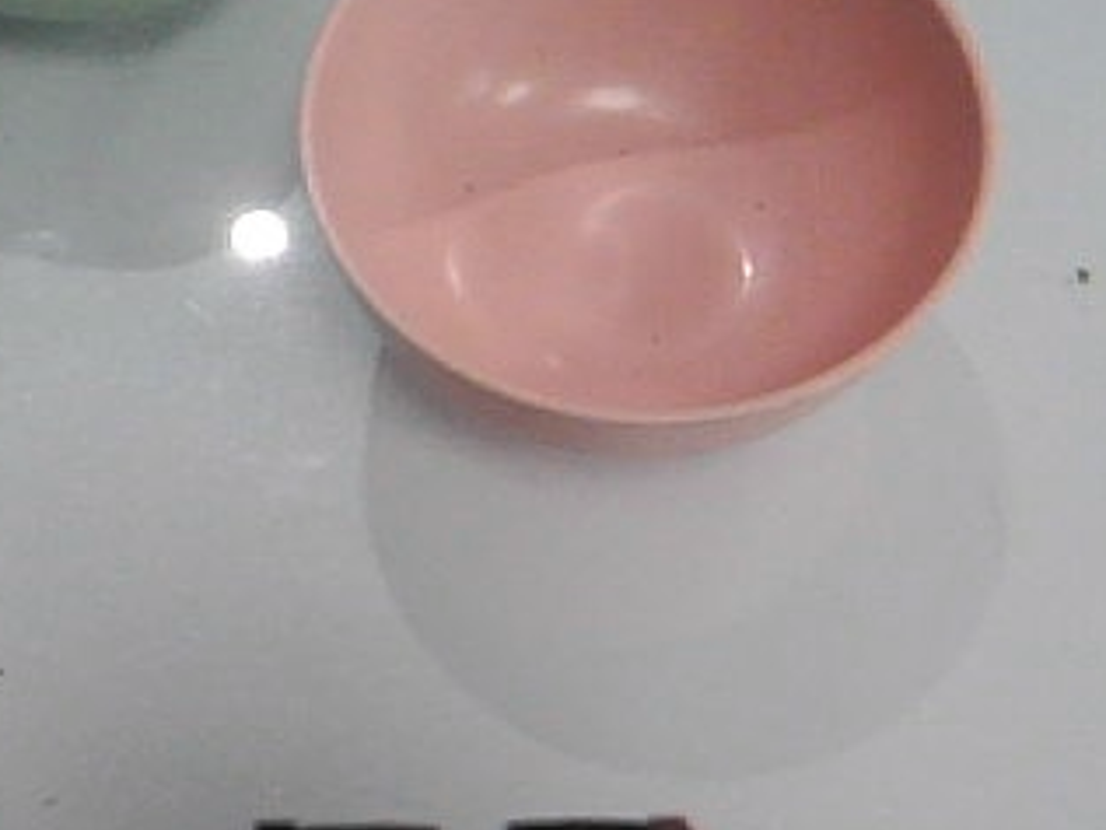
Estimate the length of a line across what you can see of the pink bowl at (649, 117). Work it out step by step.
Actual size ≈ 13.4 cm
Opposite edges: (302, 141), (985, 141)
Size in pixels = 985 − 302 = 683 px
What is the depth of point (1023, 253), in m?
0.392
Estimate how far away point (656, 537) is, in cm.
36.4
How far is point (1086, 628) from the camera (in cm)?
35.5
